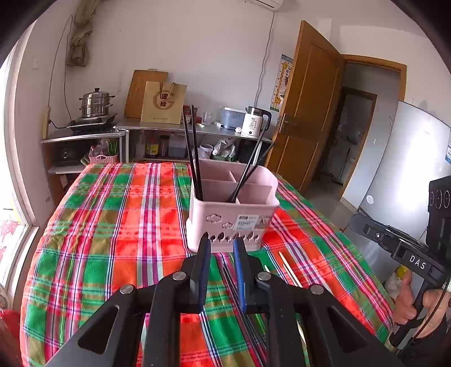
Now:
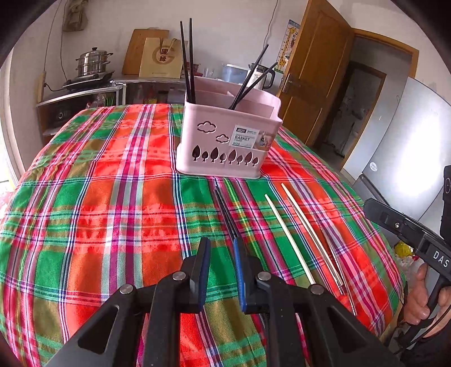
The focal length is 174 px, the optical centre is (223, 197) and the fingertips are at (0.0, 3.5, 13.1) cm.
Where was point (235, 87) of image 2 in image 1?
[237, 166]
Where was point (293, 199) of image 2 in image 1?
[288, 266]
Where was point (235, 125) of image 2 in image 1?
[238, 215]
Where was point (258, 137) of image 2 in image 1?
[258, 220]
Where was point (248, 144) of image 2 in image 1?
[249, 227]
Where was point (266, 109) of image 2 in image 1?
[265, 190]
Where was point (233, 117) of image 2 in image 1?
[236, 208]
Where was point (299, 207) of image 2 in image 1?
[293, 272]
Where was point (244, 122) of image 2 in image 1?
[245, 211]
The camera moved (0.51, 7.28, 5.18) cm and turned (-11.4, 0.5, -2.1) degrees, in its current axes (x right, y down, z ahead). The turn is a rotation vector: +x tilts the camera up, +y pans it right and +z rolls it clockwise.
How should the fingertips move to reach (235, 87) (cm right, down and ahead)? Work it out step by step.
Same point in image 1: (237, 166)
Lens distortion: too large to triangulate
Estimated depth ≈ 26.3 cm
Right of the camera ≈ 2.2 cm
Down from the camera ≈ -19.6 cm
From the fingertips = (right, down, depth) - fingertips = (2.2, -19.6, 26.3) - (0.0, 3.5, 13.1) = (2.2, -23.1, 13.2) cm
Between the fingers? no
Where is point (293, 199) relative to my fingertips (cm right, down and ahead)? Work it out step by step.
Same point in image 1: (288, 266)
Lens distortion: too large to triangulate
Estimated depth ≈ 27.1 cm
Right of the camera ≈ 11.5 cm
Down from the camera ≈ 0.3 cm
From the fingertips = (right, down, depth) - fingertips = (11.5, 0.3, 27.1) - (0.0, 3.5, 13.1) = (11.5, -3.2, 14.0) cm
Between the fingers? no
